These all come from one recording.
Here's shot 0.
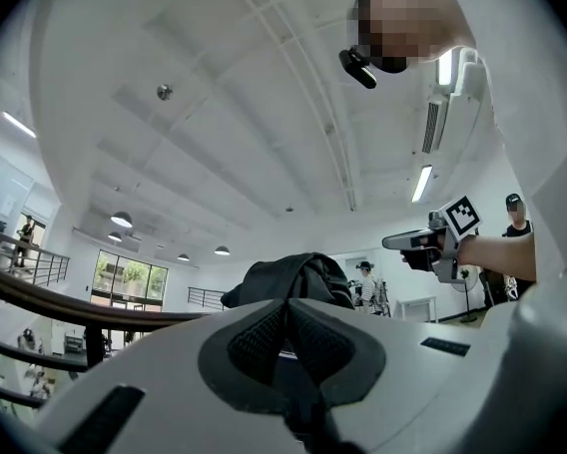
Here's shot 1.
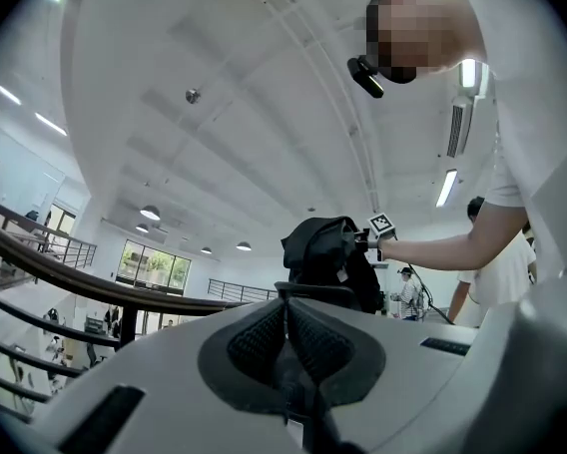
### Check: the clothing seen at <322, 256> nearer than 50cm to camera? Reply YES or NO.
YES

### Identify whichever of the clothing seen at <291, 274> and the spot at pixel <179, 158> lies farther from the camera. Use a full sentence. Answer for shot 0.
From the camera's viewpoint, the farther of the clothing seen at <291, 274> and the spot at pixel <179, 158> is the spot at pixel <179, 158>.

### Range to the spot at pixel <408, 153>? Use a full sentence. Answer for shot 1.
The distance from the camera to the spot at pixel <408, 153> comes out to 219cm.

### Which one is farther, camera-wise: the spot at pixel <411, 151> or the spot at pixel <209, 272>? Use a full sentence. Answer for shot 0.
Between the spot at pixel <411, 151> and the spot at pixel <209, 272>, the one lying at greater depth is the spot at pixel <209, 272>.

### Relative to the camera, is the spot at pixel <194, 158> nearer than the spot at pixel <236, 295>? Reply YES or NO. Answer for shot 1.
YES

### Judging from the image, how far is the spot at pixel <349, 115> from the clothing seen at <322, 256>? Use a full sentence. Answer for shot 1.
In the real scene, the spot at pixel <349, 115> and the clothing seen at <322, 256> are separated by 246cm, point to point.

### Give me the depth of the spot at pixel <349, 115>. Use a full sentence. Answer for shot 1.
The estimated depth of the spot at pixel <349, 115> from the camera is 184cm.

